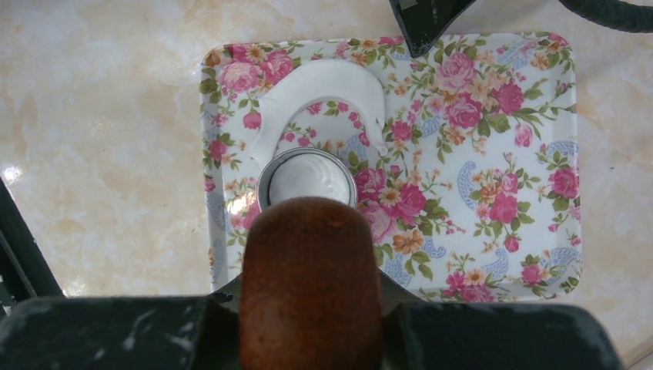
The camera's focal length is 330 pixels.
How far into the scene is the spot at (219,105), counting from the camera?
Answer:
About 269 mm
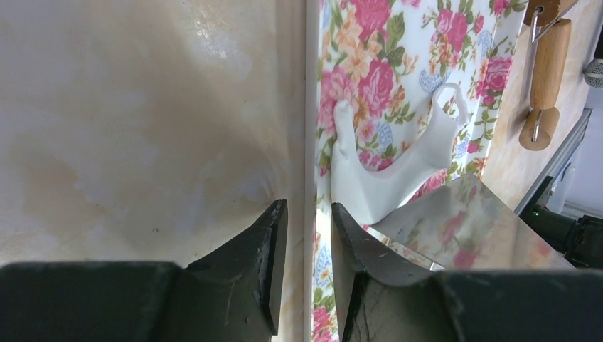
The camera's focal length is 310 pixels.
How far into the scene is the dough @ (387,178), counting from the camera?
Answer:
About 194 mm
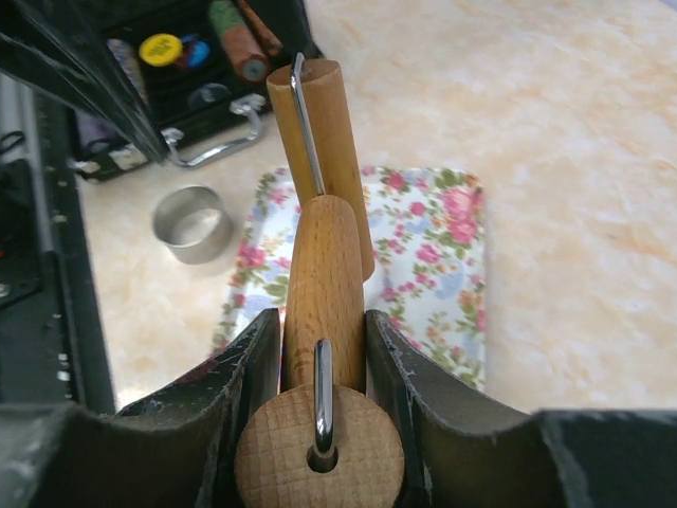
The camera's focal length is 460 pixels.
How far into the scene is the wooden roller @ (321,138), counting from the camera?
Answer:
About 176 mm
